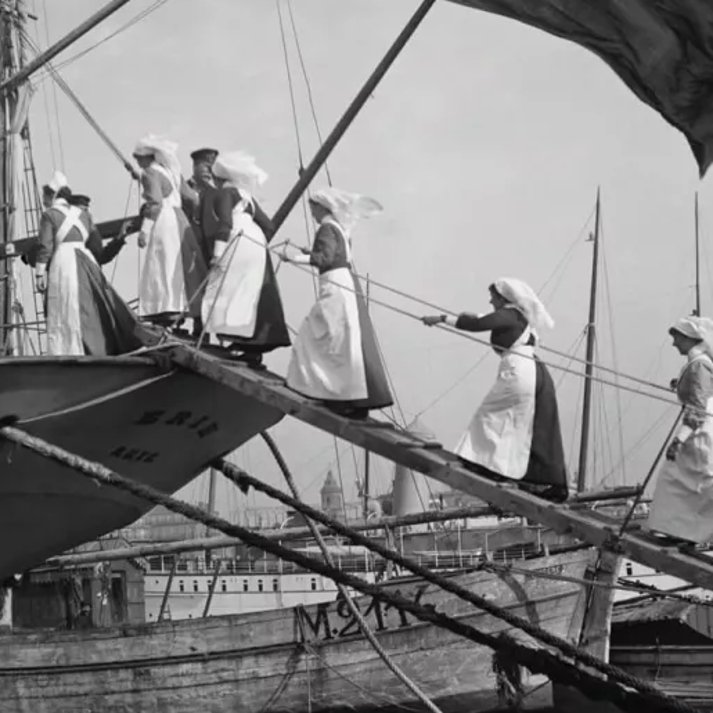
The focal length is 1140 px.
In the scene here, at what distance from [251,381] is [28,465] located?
1962 millimetres

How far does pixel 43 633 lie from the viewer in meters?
21.0

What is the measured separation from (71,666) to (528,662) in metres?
15.0

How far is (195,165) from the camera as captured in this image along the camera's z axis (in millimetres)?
10164

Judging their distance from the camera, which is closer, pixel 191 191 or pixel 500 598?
pixel 191 191

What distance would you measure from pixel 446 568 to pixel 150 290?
18.2 metres

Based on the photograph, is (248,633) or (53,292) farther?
(248,633)

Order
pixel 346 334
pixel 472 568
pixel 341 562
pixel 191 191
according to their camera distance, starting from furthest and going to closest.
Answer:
1. pixel 341 562
2. pixel 472 568
3. pixel 191 191
4. pixel 346 334

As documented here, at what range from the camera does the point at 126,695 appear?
20.5 metres

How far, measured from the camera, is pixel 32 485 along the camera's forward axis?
900 centimetres

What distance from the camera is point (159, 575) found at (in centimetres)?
3340

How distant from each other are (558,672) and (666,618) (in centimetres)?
1772

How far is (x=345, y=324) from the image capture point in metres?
8.14

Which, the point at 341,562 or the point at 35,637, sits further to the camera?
the point at 341,562

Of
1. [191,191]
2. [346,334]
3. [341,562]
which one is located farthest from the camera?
[341,562]

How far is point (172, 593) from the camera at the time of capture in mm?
32712

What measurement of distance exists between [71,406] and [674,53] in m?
5.28

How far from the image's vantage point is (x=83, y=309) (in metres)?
9.43

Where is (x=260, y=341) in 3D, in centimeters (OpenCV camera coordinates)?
(-76, -12, 911)

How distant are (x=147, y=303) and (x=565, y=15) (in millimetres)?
4141

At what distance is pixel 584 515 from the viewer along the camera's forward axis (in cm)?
768

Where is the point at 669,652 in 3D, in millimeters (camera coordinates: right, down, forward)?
(5195, 4914, 19011)

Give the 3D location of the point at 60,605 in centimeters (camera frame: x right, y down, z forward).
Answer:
(-669, 562, 2646)
